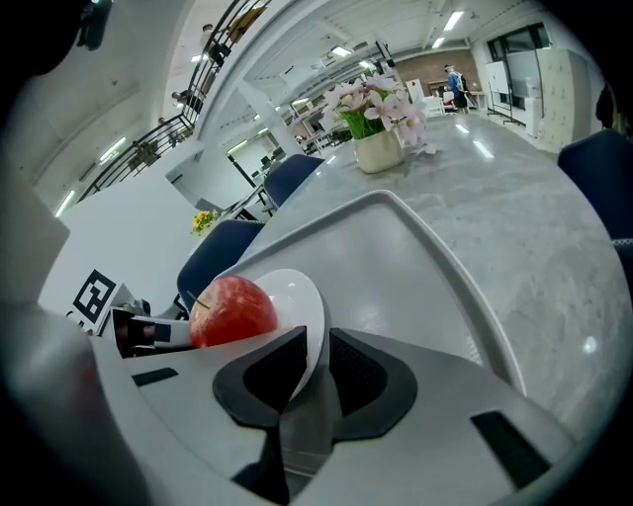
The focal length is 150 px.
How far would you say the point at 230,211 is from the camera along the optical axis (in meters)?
1.07

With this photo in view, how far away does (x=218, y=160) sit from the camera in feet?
12.94

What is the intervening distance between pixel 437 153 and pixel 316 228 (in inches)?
11.91

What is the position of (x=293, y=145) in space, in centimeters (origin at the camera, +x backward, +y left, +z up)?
(-228.3, 42.3, 199.5)

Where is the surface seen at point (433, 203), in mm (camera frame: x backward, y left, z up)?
(-161, -153, 72)

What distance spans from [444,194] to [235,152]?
6399mm

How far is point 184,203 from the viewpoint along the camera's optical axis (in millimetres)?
1901

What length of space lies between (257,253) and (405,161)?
13.76 inches

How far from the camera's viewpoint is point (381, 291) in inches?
4.88

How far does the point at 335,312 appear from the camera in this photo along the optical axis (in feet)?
0.44

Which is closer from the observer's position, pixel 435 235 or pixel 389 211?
pixel 435 235

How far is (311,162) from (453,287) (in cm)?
72.2

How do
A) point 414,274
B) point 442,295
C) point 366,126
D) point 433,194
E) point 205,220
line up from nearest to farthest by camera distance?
point 442,295
point 414,274
point 433,194
point 366,126
point 205,220

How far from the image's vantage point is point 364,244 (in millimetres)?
165

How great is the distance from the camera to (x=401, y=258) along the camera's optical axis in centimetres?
13.1

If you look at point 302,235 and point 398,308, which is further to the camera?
point 302,235

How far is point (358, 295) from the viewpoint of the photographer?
133 mm

